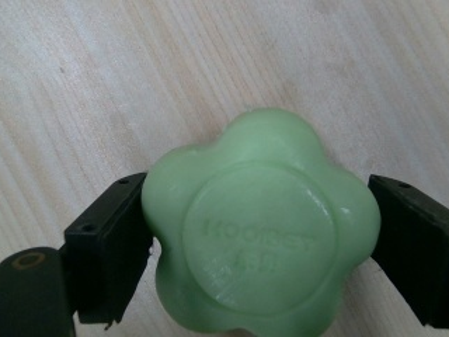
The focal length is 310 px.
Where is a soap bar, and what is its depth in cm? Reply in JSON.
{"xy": [263, 216], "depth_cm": 6.3}
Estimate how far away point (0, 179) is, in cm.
11.1
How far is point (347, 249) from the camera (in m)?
0.065
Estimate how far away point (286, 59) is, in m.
0.106
